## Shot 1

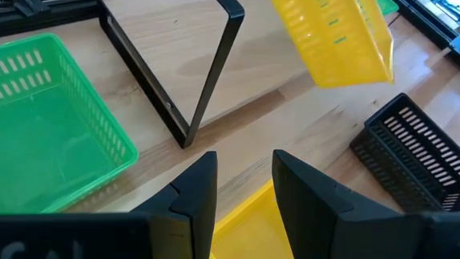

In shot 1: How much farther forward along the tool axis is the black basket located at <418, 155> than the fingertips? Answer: Projected onto the approach axis, the distance from the fingertips to the black basket located at <418, 155> comes to 233mm.
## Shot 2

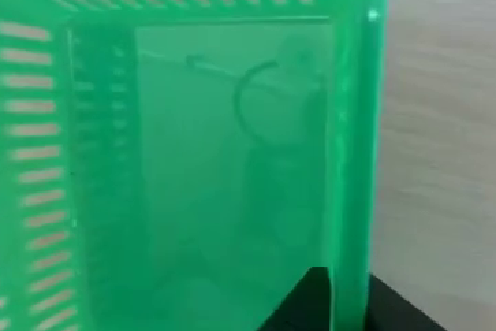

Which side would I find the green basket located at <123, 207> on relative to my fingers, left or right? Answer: For alignment with the green basket located at <123, 207>, the direction of travel is left.
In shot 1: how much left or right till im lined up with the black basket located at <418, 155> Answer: The TCP must translate sideways to align with the black basket located at <418, 155>, by 274mm right.
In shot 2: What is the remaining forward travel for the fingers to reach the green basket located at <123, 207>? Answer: Along where the gripper points, the separation between its tips and the green basket located at <123, 207> is 84mm.
